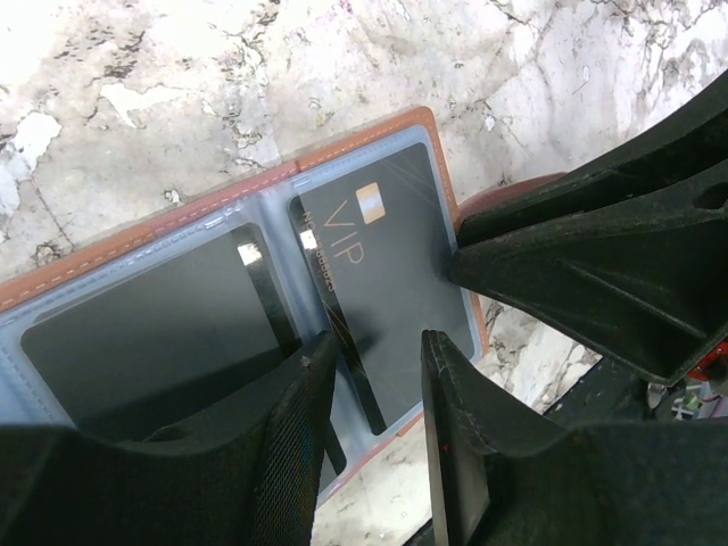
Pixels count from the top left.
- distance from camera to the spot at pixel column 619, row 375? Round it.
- 31 centimetres
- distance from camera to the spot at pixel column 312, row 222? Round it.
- 14 centimetres
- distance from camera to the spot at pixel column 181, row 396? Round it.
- 12 centimetres
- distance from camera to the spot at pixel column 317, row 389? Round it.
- 11 centimetres
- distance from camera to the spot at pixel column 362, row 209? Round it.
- 15 centimetres
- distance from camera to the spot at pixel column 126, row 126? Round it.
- 12 centimetres
